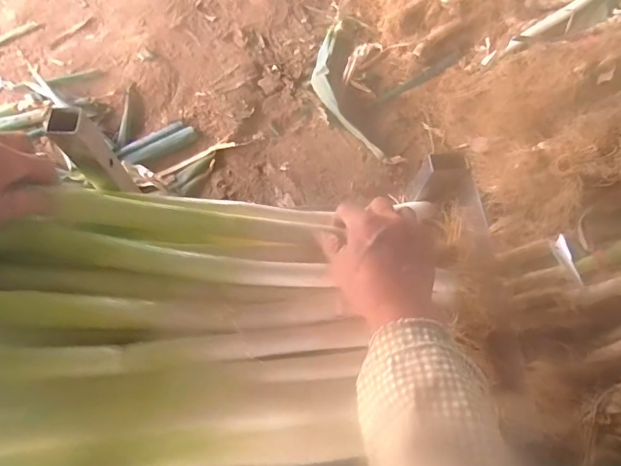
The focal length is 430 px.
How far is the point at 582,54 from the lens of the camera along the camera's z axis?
2.192 ft

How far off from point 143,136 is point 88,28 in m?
0.375

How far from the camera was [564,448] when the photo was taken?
21.92 inches

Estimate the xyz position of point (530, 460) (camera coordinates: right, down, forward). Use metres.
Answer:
(0.301, 0.312, 0.585)

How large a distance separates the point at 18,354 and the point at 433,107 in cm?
84.9

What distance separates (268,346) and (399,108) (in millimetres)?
693

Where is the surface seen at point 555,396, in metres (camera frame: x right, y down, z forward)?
(0.338, 0.225, 0.588)

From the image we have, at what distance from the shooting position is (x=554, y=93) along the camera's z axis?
0.667 metres

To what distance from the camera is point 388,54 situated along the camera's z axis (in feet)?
3.223

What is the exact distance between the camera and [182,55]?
97.1 centimetres

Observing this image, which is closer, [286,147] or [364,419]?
[364,419]

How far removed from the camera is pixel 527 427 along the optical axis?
602 mm

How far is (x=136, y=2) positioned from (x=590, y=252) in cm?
112.3

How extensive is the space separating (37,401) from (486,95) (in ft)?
2.649

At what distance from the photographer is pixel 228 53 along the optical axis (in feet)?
3.218

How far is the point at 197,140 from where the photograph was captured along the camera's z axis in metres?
0.862

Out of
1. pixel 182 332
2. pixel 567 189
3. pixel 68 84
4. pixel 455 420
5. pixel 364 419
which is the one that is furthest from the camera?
pixel 68 84

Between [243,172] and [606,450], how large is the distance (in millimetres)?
716

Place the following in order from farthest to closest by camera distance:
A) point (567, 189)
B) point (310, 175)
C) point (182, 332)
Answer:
point (310, 175)
point (567, 189)
point (182, 332)

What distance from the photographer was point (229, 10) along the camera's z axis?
3.460 feet

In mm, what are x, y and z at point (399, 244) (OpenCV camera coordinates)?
(77, 10, 371)

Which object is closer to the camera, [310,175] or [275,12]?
[310,175]

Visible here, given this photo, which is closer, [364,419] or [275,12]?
[364,419]
